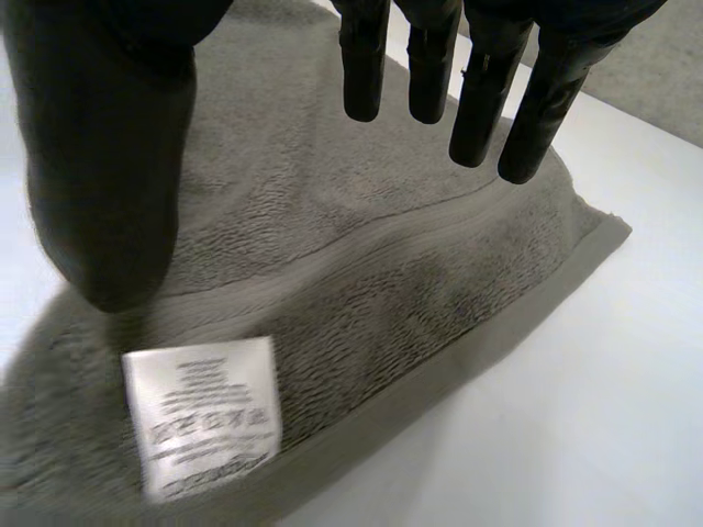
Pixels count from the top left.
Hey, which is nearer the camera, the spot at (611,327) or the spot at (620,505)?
The spot at (620,505)
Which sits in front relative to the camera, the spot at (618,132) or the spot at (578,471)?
The spot at (578,471)
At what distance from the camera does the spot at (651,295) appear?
0.364 m
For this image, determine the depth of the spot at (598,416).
0.280 m
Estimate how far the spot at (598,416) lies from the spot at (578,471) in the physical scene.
0.041 m
